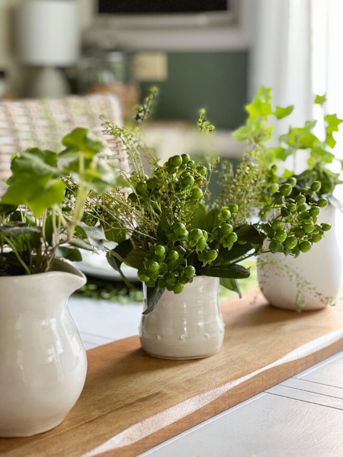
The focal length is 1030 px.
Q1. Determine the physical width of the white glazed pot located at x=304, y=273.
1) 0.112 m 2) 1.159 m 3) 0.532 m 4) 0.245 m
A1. 1)

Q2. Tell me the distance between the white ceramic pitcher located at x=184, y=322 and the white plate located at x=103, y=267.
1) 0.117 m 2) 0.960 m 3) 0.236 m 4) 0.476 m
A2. 4)

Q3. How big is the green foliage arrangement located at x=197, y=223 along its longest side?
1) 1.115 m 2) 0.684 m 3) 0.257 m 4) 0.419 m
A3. 3)

